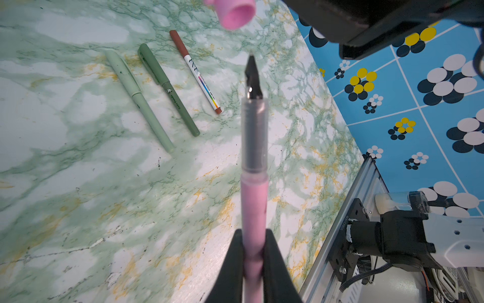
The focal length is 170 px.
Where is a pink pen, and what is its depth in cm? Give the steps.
Position in the image: (254, 178)
Edge pixels: (240, 178), (268, 179)
Apparent size = sqrt((268 - 240)**2 + (179 - 178)**2) = 28 px
True size ~ 1.1 cm
Depth = focal length * true size / apparent size = 170 * 1.1 / 28 = 6.7 cm
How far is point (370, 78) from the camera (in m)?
0.535
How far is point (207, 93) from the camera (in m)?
0.275
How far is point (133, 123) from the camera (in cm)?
20.9
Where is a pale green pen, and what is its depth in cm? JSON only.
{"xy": [120, 66], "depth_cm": 20.7}
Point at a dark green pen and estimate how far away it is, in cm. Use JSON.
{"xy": [150, 62], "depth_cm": 23.2}
